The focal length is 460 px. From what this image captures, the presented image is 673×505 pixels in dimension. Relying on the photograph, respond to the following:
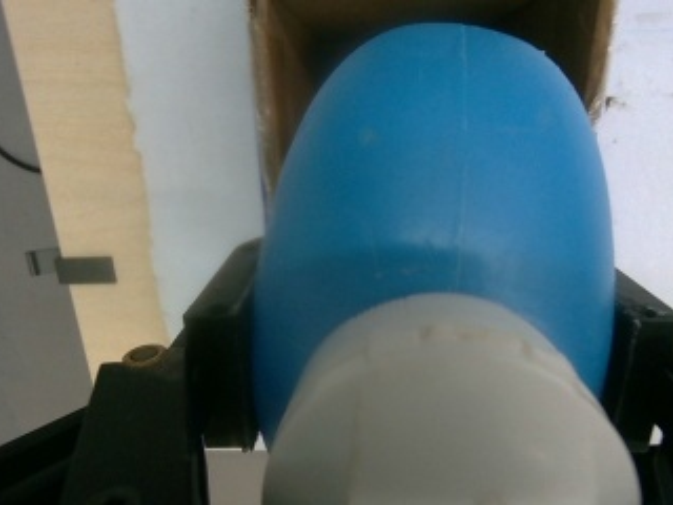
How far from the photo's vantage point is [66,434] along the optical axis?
0.230ft

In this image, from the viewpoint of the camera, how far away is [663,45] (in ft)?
0.85

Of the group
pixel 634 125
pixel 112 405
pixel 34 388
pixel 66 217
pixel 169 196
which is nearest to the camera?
pixel 112 405

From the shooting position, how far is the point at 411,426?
0.158ft

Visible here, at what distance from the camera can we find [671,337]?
7.1 centimetres

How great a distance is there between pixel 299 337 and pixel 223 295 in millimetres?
17

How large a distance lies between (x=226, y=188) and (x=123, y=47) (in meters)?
0.11

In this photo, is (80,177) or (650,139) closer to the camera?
(650,139)

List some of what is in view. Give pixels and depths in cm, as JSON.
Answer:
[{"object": "white cap", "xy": [451, 415], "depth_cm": 4.8}]

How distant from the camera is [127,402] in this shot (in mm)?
63

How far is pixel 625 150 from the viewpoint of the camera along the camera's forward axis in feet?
0.92

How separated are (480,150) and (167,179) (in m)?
0.29

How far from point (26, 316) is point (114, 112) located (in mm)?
1100

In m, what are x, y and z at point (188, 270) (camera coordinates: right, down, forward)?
(-0.108, 0.013, 0.341)

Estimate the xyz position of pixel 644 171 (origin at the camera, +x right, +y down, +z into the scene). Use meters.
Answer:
(0.199, -0.052, 0.282)

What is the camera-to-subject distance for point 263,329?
0.08m

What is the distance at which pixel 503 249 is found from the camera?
0.07 metres

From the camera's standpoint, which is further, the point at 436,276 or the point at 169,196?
the point at 169,196
